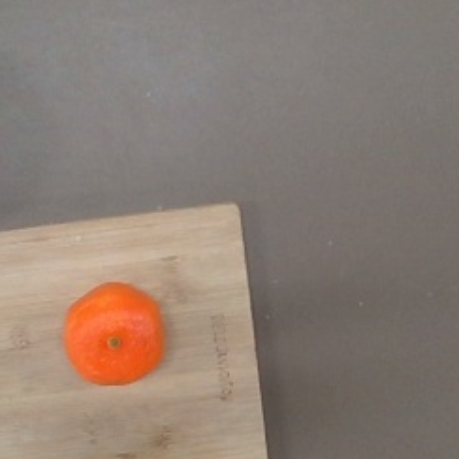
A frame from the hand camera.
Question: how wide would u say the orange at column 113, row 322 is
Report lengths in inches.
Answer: Somewhere near 2.7 in.

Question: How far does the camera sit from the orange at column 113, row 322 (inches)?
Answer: Close to 19.7 in.

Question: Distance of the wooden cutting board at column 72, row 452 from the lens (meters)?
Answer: That's 0.568 m.

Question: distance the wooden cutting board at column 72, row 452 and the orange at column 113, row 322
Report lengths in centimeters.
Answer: That's roughly 13.2 cm.

